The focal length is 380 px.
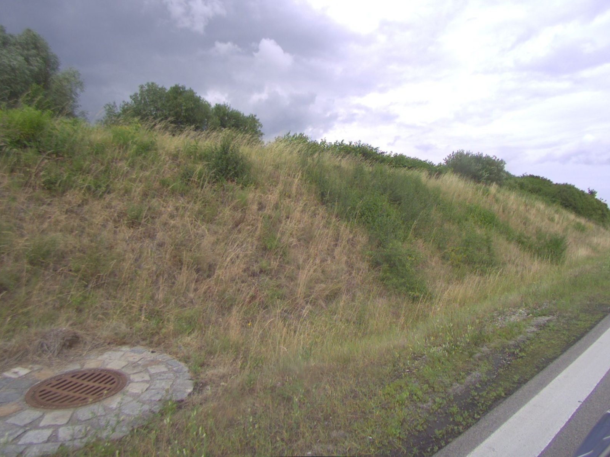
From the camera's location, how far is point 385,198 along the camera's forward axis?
1224 centimetres

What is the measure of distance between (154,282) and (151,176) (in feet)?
10.7

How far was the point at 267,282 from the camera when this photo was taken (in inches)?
280

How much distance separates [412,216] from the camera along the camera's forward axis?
12405mm

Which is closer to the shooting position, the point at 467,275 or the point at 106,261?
the point at 106,261

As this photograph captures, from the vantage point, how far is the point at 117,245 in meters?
6.29

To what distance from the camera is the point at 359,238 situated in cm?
1038

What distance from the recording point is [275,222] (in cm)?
886

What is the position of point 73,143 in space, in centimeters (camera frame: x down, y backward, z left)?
(-177, -822, 495)

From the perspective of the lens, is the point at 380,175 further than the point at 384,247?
Yes

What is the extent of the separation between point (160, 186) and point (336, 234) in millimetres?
4377

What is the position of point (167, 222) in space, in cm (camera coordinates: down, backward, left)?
(-11, -744, 266)

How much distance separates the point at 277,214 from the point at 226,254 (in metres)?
2.33

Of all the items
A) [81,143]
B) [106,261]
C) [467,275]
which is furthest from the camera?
[467,275]

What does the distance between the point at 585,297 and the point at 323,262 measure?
5.60 meters

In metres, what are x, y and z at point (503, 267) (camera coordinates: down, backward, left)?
(1.30, -13.14, -7.00)

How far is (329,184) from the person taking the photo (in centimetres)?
1187

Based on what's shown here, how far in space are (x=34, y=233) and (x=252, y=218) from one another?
4.08m

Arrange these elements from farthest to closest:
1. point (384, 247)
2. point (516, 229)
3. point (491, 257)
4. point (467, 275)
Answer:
1. point (516, 229)
2. point (491, 257)
3. point (467, 275)
4. point (384, 247)

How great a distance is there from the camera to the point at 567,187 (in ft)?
160

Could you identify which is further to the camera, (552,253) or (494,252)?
(552,253)

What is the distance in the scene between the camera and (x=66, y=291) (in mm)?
5163

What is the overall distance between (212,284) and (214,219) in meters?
2.01
